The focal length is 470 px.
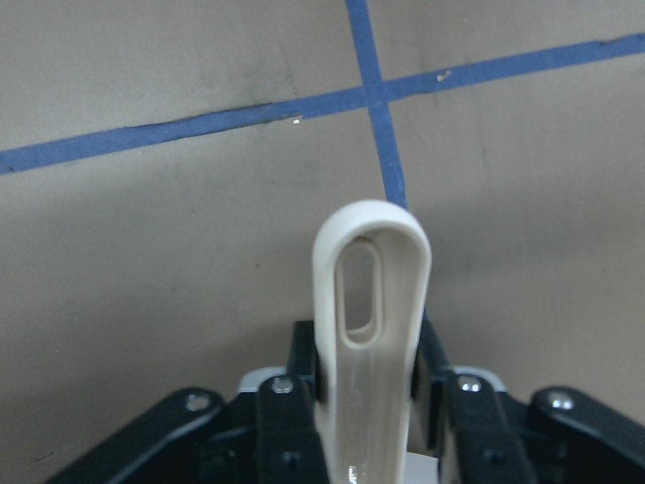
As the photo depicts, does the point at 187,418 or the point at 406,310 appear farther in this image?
the point at 406,310

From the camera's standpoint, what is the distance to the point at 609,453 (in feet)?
0.30

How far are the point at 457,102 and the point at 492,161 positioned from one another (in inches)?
1.38

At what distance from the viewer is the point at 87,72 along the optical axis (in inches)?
8.37

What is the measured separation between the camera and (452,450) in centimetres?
9.1

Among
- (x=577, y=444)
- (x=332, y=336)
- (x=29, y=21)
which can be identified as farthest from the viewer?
(x=29, y=21)

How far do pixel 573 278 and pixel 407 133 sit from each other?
118 millimetres

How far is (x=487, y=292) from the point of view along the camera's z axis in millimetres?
241

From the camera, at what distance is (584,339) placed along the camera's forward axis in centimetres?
25.0

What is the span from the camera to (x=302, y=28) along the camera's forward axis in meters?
0.22

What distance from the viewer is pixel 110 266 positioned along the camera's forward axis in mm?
219

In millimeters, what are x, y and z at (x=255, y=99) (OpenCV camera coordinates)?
(-34, -67, 222)

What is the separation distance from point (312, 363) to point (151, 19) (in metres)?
0.18

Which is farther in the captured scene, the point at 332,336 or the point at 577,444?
the point at 332,336

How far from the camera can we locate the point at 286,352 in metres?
0.23

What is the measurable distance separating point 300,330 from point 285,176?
10.1 centimetres

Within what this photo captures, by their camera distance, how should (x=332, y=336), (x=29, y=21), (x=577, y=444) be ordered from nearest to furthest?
1. (x=577, y=444)
2. (x=332, y=336)
3. (x=29, y=21)

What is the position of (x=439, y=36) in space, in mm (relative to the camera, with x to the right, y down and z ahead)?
(56, -101, 229)

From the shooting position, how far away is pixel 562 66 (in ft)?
0.78

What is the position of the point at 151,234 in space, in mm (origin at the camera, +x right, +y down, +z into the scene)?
(-83, -3, 220)

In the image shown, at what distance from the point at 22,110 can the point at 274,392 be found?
18.8 cm

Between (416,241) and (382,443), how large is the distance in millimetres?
78

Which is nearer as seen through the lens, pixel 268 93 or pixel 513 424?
pixel 513 424
